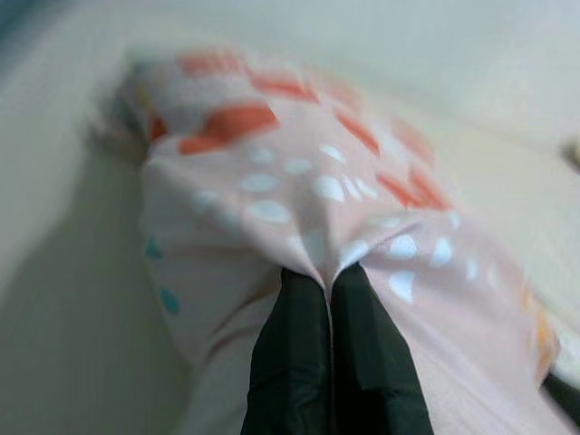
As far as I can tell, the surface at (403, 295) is 123 mm from the camera.
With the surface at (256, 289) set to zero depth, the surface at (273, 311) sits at -31 mm.
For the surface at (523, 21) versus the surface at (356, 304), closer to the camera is the surface at (356, 304).
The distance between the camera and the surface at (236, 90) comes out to 224 mm.
